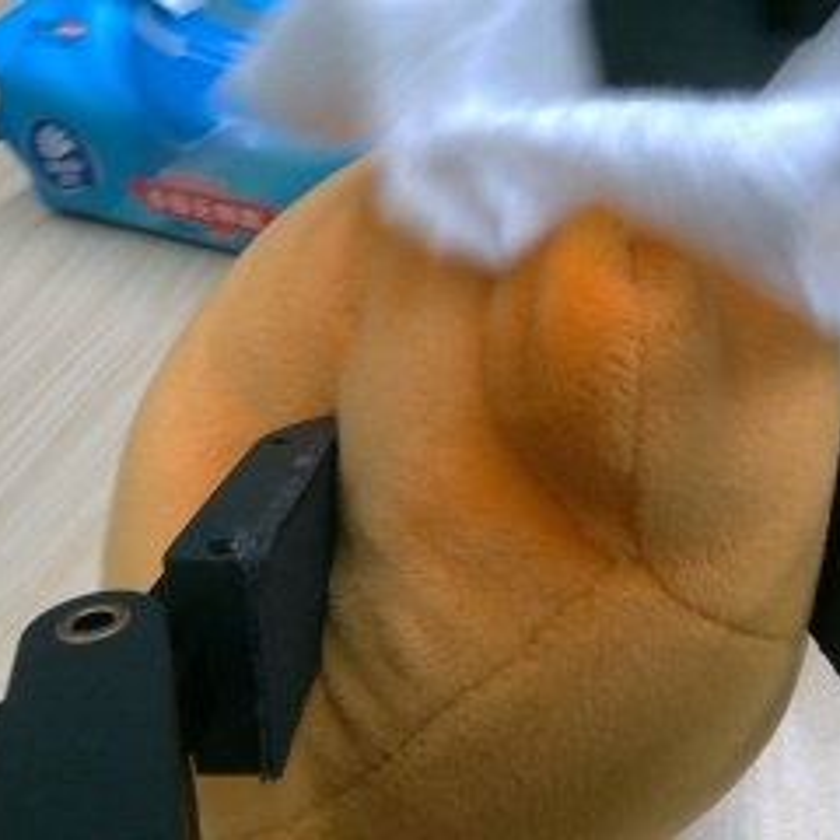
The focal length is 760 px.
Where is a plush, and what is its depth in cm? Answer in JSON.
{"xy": [582, 397], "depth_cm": 7.3}
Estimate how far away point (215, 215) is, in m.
0.266
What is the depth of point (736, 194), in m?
0.076
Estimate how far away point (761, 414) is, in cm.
7.7
